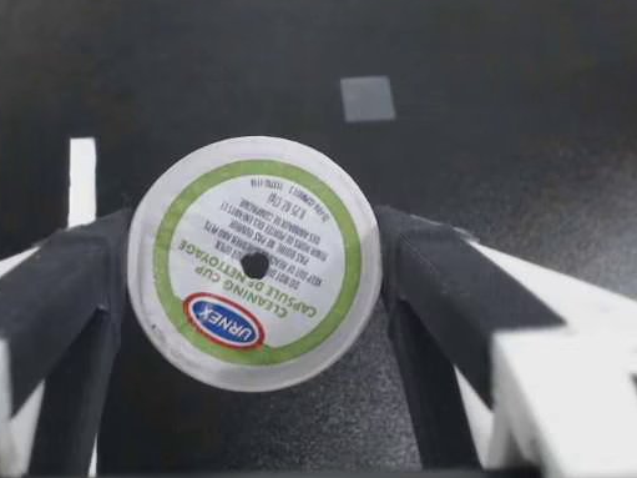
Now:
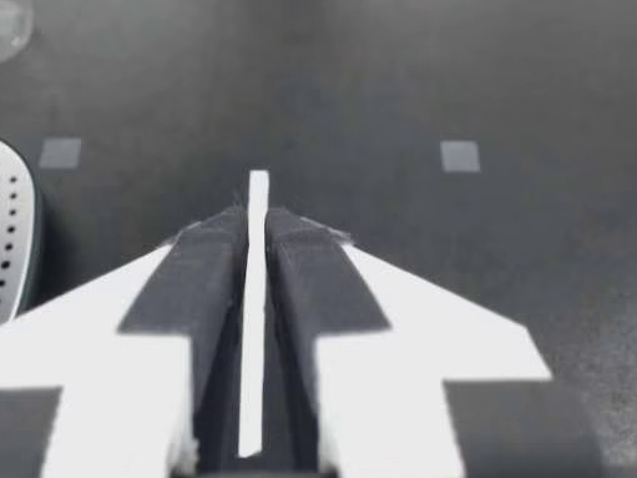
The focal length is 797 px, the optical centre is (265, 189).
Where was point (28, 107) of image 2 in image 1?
out of view
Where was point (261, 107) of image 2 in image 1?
[80, 41]
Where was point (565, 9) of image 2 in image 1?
out of view
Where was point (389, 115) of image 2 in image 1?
[266, 42]
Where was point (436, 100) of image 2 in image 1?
[331, 16]
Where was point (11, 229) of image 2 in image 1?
out of view
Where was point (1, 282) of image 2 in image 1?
out of view
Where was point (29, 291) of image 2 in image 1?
out of view
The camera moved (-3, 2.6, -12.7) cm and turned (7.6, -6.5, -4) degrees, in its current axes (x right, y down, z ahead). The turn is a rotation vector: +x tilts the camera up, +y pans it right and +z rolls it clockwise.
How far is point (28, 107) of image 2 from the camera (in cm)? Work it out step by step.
Match in image 1: out of view, so can't triangulate
Depth: about 44.1 cm
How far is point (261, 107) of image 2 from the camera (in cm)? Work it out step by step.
Match in image 1: (80, 41)
Lens distortion: small
Without the rotation = (80, 41) rotated by (-7.6, 6.5, 4) degrees = (182, 141)
Parallax in x = 182 - 261 = -79 px
Pixels from centre = 182 - 265 = -83 px
Depth = (focal length * move right - pixels from centre * move ahead) / parallax = (797 * (-3) - (-83) * (-12.7)) / (-79) = (-2391 - 1054.1) / (-79) = -3445.1 / (-79) = 43.6 cm
